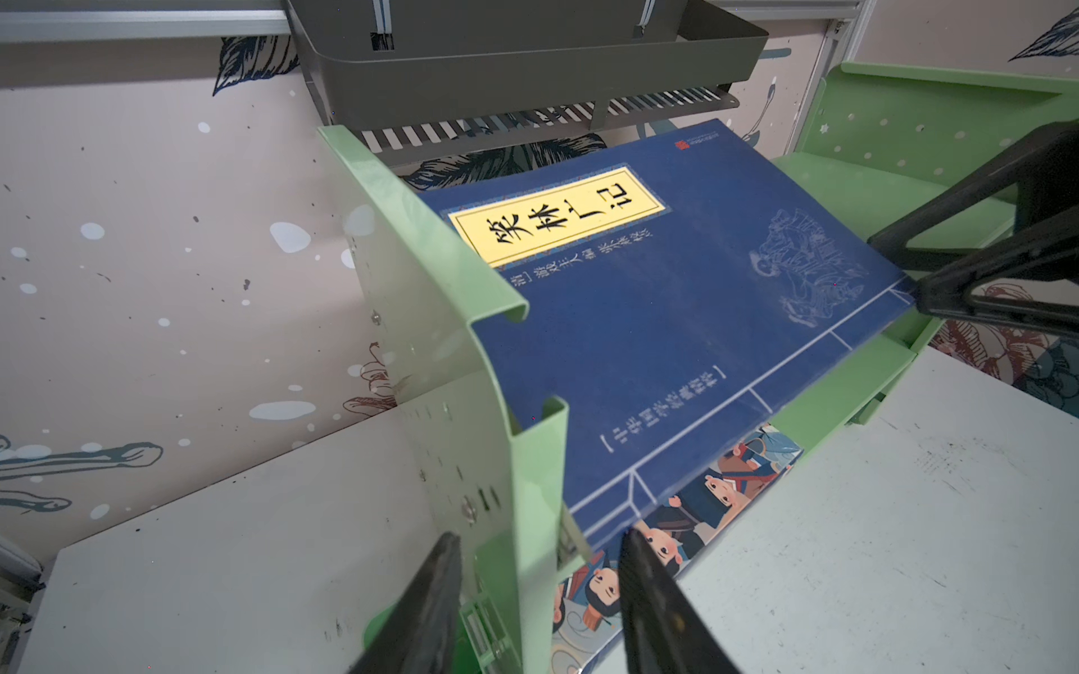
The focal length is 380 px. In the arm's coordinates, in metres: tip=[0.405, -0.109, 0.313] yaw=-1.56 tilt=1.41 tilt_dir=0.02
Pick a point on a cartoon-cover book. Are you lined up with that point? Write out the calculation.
Cartoon-cover book: at (700, 513)
Going straight down, the gripper lands at: (534, 547)
Error right in the image: about 0.107 m
Error up in the image: about 0.090 m
Image right, in the arm's axes = (cos(yaw), sin(yaw)) = (cos(-1.56), sin(-1.56)) = (0.011, -1.000)
Image up, in the arm's axes = (-sin(yaw), cos(yaw)) = (1.000, 0.011)
Move = error right * image right + error up * image up = 0.107 * (0.011, -1.000) + 0.090 * (1.000, 0.011) = (0.091, -0.106) m
New position = tip + move = (0.405, -0.109) + (0.091, -0.106) = (0.496, -0.215) m
Length of the move = sqrt(0.091^2 + (-0.106)^2) = 0.140 m
Lined up (within 0.02 m)? 0.140 >= 0.02, so no
